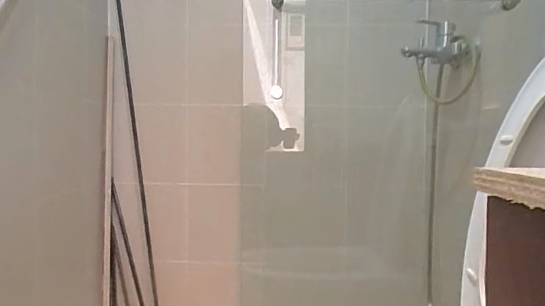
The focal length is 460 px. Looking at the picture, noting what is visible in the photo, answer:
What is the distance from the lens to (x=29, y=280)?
5.108ft

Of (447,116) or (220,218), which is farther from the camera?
(220,218)

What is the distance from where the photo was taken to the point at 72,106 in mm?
1598

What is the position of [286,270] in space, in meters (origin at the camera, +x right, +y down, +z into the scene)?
(0.055, 0.461, 1.806)

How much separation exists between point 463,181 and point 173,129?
1.043 metres

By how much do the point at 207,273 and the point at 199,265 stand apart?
48 mm

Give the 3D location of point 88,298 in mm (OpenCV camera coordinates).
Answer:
(-666, 525, 1667)

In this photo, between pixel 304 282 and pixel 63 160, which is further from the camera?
pixel 304 282

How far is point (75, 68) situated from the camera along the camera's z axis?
160.1 cm

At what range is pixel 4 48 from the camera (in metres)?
1.378

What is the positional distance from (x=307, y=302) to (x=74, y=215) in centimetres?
92.3

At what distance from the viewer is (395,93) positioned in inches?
61.74

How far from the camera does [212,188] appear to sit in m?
1.789

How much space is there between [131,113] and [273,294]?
882 millimetres

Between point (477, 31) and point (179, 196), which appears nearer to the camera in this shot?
point (477, 31)

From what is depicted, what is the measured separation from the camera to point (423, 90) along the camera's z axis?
140.4cm

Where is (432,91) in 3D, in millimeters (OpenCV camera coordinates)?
(492, -188, 1413)

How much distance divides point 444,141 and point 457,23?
31.8cm

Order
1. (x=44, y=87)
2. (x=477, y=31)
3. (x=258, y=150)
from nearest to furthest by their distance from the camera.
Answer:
1. (x=477, y=31)
2. (x=44, y=87)
3. (x=258, y=150)

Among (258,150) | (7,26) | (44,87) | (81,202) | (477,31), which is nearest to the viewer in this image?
(477,31)

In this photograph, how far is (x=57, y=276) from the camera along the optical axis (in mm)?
1608

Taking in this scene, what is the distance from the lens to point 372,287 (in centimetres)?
171.3

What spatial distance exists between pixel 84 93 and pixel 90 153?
21.6 centimetres
